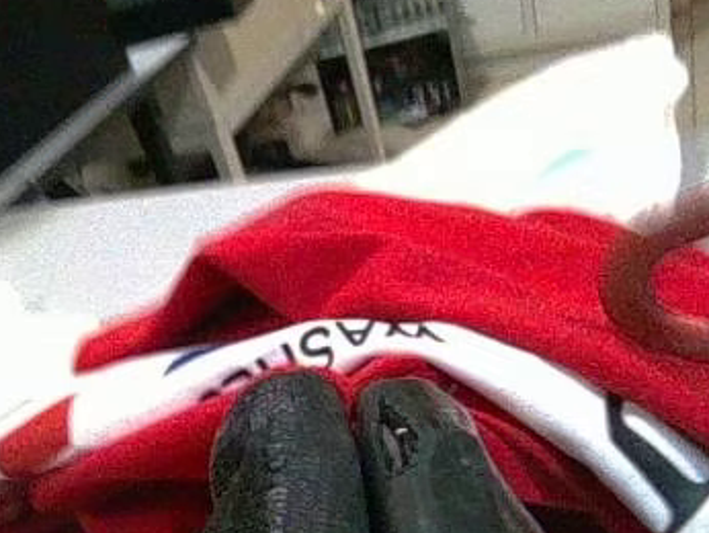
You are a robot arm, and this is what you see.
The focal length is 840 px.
How big is the depth gap between point (27,314) and point (316,429) (metres)? Answer: Point (27,314) sits 0.379 metres further back.
I'd like to know which is nearer the camera: point (472,296) or point (611,89). Answer: Point (472,296) is nearer.
Point (74,480) is less than 0.3 metres from camera, true? Yes or no? Answer: yes
Does the gap between the lens and point (554,193) exceed 0.3 metres? Yes or no? Answer: yes
Estimate depth: point (621,490). Report lengths in metres. Answer: Its depth is about 0.108 metres.
If I drew a straight line from point (74,480) to point (316,429), how long would it be (metres)? Answer: Looks like 0.078 metres.
